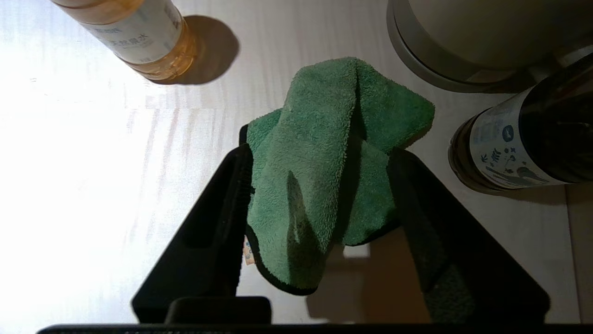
Query: Quick one: depth of point (x=470, y=55)?
Result: 22.5 cm.
Query: Camera distance of point (x=25, y=150)?
Result: 28.2 cm.
Query: Point (x=174, y=193) is how far from the camera?
Result: 27.3 cm.
Query: How far does the cloth at (x=315, y=171) sit from point (x=25, y=150)?
Result: 28.8 cm.
